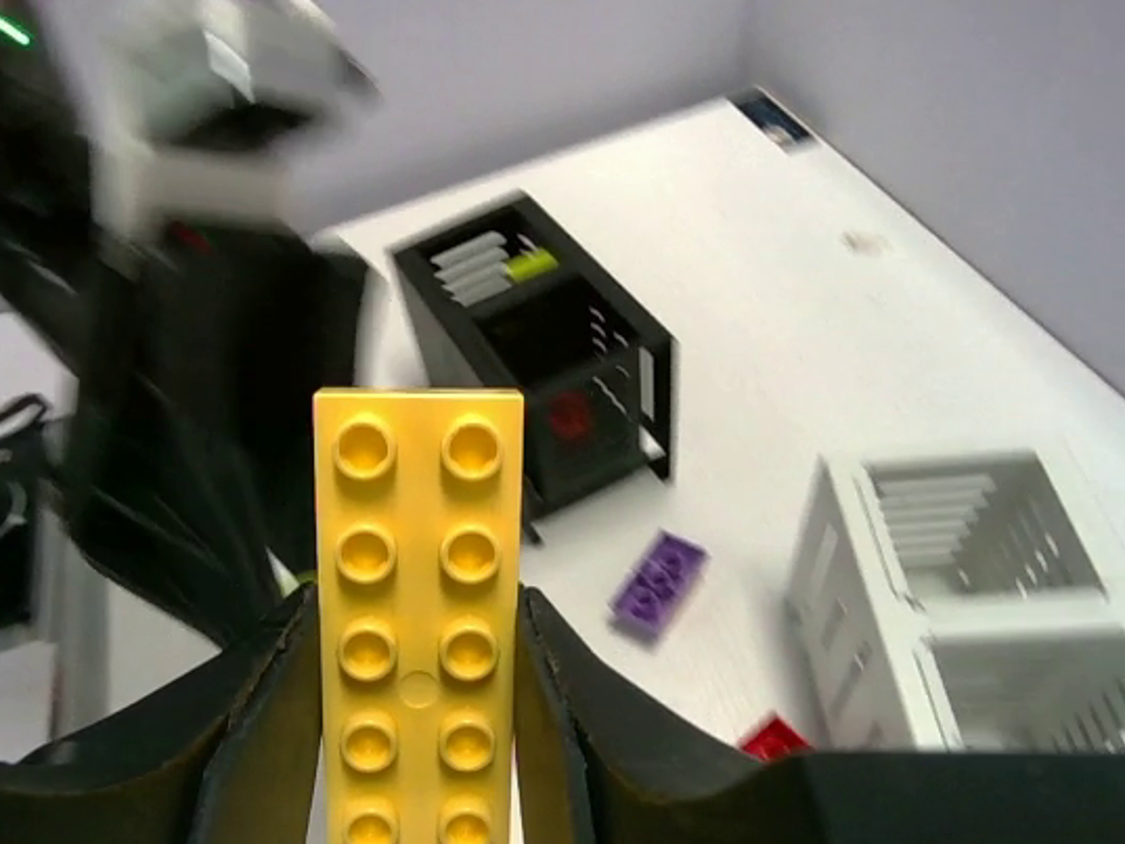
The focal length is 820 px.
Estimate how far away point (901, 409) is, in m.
0.562
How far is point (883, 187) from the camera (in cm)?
70.5
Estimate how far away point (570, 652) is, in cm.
11.1
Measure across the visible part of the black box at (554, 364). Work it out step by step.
Actual span: about 21.1 cm
Endpoints: (456, 221), (629, 473)
Span in pixels = sqrt((629 - 456)^2 + (473 - 221)^2) = 306 px
